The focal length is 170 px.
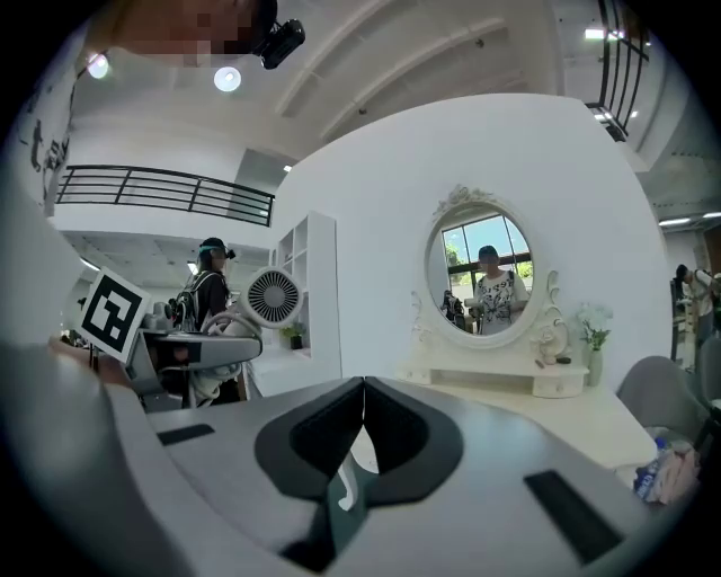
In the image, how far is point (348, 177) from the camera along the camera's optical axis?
1325 millimetres

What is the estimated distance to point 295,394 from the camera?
77 millimetres

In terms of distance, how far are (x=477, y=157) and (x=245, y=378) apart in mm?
2537

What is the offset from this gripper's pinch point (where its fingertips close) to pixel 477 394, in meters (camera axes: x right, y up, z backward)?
(0.432, -0.339, -0.397)

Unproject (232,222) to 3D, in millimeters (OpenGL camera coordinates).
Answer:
(-2279, 1177, -2443)

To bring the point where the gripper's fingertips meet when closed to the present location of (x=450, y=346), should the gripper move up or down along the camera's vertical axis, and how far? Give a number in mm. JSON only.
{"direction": "down", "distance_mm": 196}

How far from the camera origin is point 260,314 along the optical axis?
5.72 inches

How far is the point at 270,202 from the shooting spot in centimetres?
307.4

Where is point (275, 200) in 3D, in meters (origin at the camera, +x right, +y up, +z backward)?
(-1.719, 1.766, -2.912)

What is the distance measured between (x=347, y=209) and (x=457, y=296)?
3.482ft

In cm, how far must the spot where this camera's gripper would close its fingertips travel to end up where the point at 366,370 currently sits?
106.5

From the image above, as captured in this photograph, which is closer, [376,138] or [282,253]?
[376,138]

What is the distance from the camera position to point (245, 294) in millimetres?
140

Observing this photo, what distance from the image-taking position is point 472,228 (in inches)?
26.24

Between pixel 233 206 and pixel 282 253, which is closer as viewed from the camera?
pixel 282 253

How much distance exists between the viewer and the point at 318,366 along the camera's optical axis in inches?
45.01

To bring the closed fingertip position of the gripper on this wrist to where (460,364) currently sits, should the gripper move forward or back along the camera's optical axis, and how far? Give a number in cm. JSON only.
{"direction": "forward", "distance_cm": 50.2}

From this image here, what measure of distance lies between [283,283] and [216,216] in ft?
11.24

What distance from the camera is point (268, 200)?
3.08 m

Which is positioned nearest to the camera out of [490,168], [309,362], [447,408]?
[447,408]

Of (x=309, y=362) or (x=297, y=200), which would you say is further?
(x=297, y=200)

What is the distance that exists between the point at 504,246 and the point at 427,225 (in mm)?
357

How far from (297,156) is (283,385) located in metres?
4.76

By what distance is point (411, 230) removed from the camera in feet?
2.86

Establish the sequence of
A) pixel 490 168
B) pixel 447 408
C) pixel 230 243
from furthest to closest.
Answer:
pixel 230 243
pixel 490 168
pixel 447 408

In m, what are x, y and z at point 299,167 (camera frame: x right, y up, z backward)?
(-1.013, 1.946, -2.274)

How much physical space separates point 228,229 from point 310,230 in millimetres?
2306
